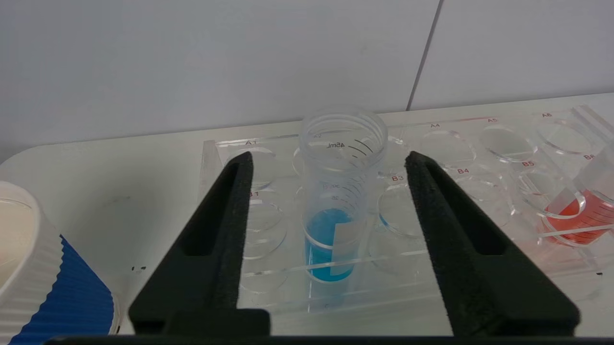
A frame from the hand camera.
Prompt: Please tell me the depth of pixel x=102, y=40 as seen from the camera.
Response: 221 millimeters

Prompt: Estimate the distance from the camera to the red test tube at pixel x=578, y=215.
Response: 161 millimeters

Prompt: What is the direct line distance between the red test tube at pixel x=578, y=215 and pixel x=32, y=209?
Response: 257 millimeters

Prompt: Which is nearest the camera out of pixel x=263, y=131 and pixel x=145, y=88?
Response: pixel x=145, y=88

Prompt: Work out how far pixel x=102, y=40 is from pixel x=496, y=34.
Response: 316 millimeters

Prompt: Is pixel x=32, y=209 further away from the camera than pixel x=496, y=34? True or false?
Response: false

